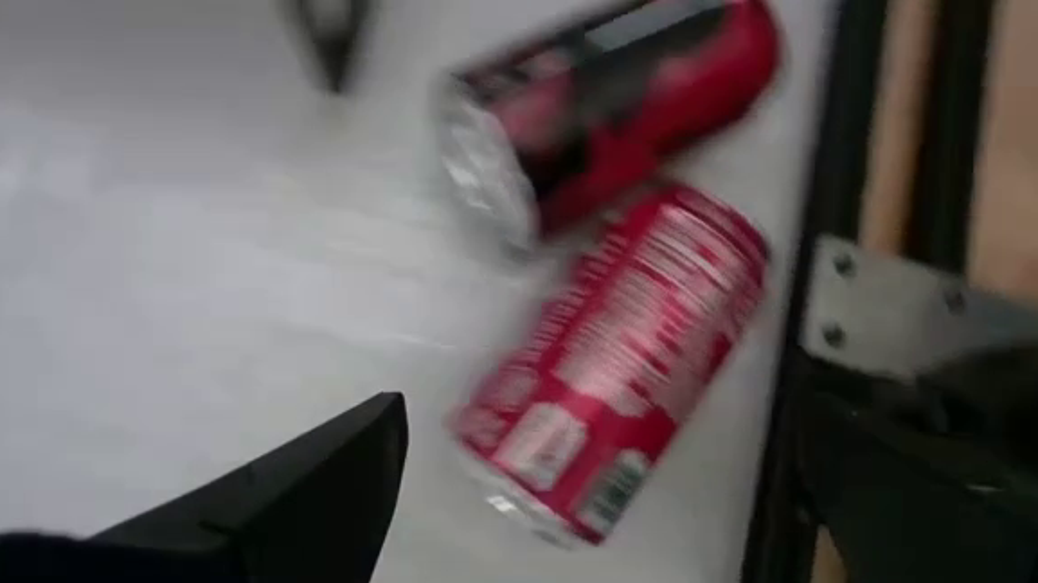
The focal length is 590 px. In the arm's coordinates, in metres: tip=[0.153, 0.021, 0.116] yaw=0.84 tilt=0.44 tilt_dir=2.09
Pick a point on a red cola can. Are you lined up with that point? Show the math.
Red cola can: pixel (565, 425)
Spot straight below the gripper: (554, 398)
Gap right in the picture ≈ 0.003 m
Gap up in the picture ≈ -0.008 m
Picture right, in the arm's axes = (cos(yaw), sin(yaw)) = (cos(0.84), sin(0.84)) = (0.667, 0.745)
Picture up, in the arm's axes = (-sin(yaw), cos(yaw)) = (-0.745, 0.667)
Move = gap right · picture right + gap up · picture up = 0.003 · (0.667, 0.745) + (-0.008) · (-0.745, 0.667) = (0.008, -0.003) m
Goal = tip + move = (0.153, 0.021) + (0.008, -0.003) = (0.161, 0.018) m
Distance to move = √(0.008² + (-0.003)²) = 0.009 m
Lined up (within 0.02 m)? 0.009 < 0.02, so yes
